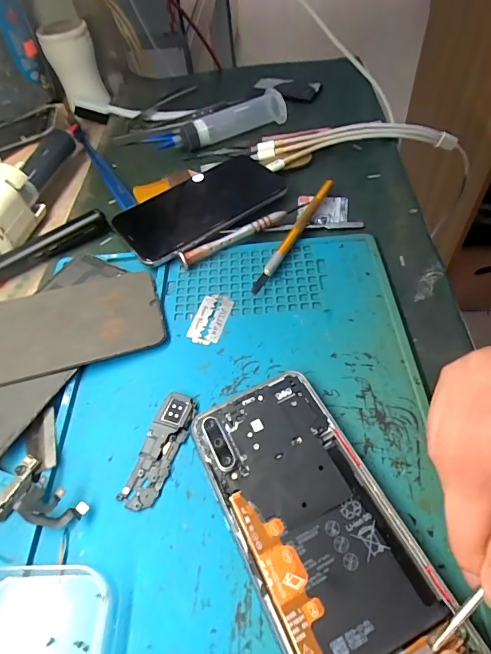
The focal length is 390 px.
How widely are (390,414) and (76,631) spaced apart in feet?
0.59

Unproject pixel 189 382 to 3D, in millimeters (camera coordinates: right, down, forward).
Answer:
(-35, 34, 241)

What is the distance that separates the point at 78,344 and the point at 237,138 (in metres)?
0.27

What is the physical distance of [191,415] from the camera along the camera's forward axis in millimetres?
224

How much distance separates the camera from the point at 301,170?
35.7 cm

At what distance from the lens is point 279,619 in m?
0.16

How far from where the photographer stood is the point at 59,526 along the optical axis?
19.6 centimetres

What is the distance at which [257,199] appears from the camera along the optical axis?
1.081ft

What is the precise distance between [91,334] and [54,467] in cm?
8.4

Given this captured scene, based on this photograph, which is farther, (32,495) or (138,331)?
(138,331)

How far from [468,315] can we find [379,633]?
1.13 m

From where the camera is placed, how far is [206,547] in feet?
0.61

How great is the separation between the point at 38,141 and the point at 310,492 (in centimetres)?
41.7

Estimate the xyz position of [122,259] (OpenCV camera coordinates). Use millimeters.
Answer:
(-96, -53, 309)

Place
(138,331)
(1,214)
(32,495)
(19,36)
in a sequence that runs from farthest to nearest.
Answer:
1. (19,36)
2. (1,214)
3. (138,331)
4. (32,495)

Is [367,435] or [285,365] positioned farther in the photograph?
[285,365]

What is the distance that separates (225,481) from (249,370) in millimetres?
69

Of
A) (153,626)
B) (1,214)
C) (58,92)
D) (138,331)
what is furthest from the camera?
(58,92)

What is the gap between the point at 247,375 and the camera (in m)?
0.24

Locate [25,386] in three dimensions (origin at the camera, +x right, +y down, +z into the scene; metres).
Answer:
(-0.132, 0.036, 0.236)

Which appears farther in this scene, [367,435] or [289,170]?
[289,170]

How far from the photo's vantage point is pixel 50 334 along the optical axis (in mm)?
256

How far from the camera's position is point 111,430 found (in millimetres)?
228
